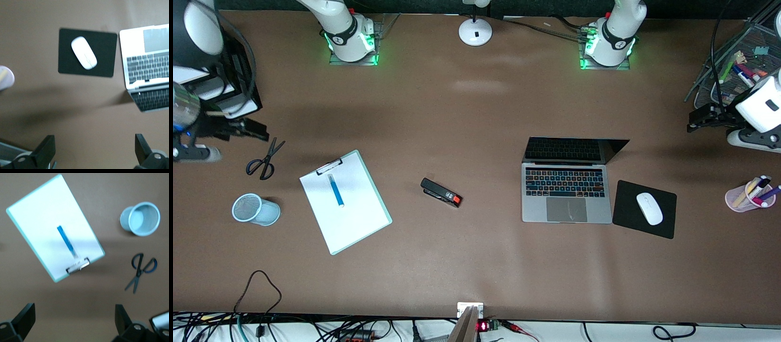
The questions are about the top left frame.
Q: How much jaw opening does the mouse at (84, 52) require?
A: 2.3 inches.
Q: Depth estimate for the mouse at (84, 52), please.
A: 18.7 inches.
Q: Can you estimate how long the mouse at (84, 52) is?
A: 4.6 inches.
